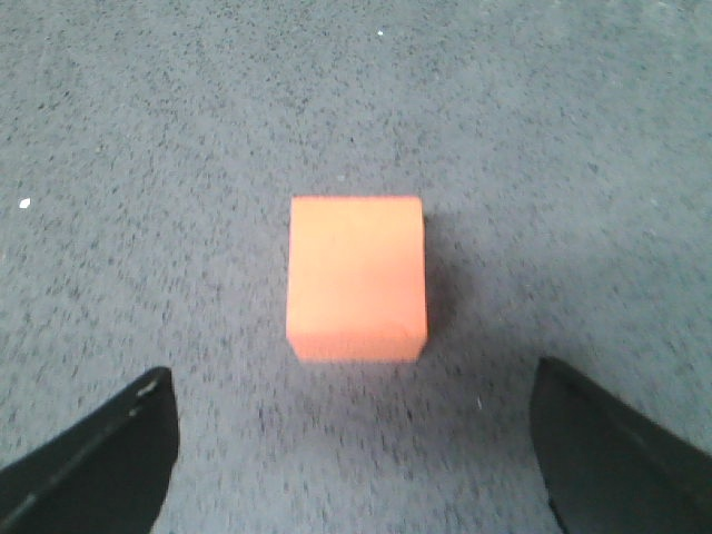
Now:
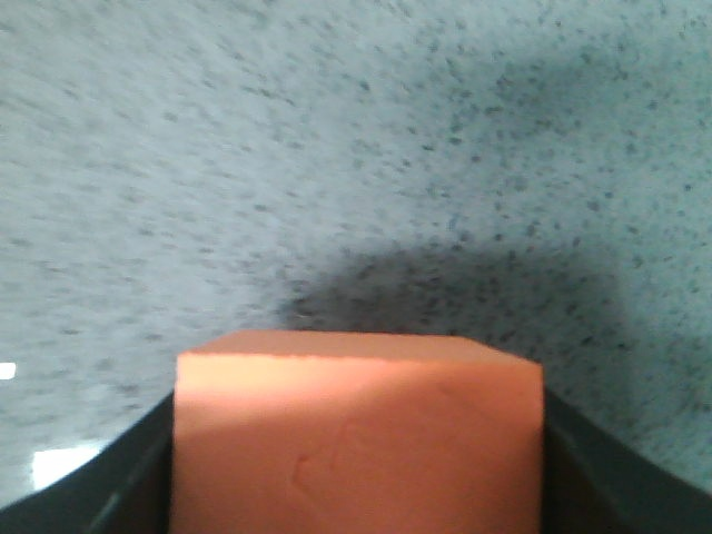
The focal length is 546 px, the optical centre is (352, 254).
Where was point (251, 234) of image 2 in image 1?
[289, 209]
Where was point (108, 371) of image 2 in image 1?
[209, 277]
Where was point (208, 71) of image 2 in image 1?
[269, 132]
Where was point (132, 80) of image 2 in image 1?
[230, 136]
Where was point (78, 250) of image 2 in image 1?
[196, 217]
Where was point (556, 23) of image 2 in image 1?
[445, 112]
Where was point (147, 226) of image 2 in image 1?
[234, 205]
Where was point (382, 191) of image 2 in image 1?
[358, 189]
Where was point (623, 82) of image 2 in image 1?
[480, 139]
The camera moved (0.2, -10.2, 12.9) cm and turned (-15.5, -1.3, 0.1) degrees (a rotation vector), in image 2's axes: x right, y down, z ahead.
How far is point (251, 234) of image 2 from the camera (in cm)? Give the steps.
In image 1: (289, 209)
Lens distortion: small
Without the rotation = (289, 209) rotated by (15.5, 1.3, -0.1) degrees = (298, 53)
Shift in y = 53 - 234 = -181 px
Pixels from centre = 53 - 254 = -201 px
Depth = (focal length * move down - pixels from centre * move ahead) / shift = (546 * (-10.2) - (-201) * 12.9) / (-181) = (-5569.2 - (-2592.9)) / (-181) = -2976.3 / (-181) = 16.4 cm
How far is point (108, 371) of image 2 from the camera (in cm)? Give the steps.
In image 1: (209, 277)
Lens distortion: small
Without the rotation = (209, 277) rotated by (15.5, 1.3, -0.1) degrees = (219, 128)
Shift in y = 128 - 371 = -243 px
Pixels from centre = 128 - 254 = -126 px
Depth = (focal length * move down - pixels from centre * move ahead) / shift = (546 * (-10.2) - (-126) * 12.9) / (-243) = (-5569.2 - (-1625.4)) / (-243) = -3943.8 / (-243) = 16.2 cm
